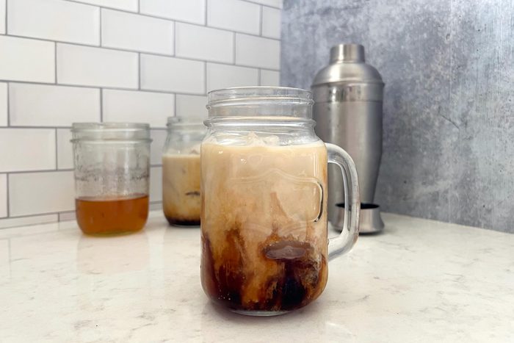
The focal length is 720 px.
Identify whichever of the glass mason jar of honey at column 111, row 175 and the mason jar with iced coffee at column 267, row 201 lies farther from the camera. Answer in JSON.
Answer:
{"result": "glass mason jar of honey"}
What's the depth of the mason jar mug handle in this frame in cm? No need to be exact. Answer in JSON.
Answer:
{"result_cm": 51}
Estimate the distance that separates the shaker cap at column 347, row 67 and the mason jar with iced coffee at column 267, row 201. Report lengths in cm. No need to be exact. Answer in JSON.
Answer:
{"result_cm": 28}
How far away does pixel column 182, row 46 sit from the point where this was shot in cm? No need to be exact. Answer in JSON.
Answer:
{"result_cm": 82}
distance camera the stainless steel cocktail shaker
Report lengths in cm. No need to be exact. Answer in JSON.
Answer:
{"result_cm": 70}
